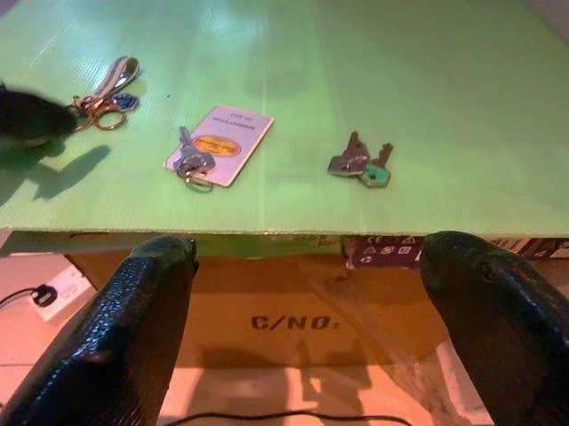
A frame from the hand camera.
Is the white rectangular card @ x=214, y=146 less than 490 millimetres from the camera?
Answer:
Yes.
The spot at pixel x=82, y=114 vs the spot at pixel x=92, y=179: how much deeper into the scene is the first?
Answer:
~35 millimetres.
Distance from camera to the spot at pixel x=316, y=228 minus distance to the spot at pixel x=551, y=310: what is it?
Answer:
~149 millimetres.
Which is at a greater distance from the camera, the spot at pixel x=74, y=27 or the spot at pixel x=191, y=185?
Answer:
The spot at pixel x=74, y=27.
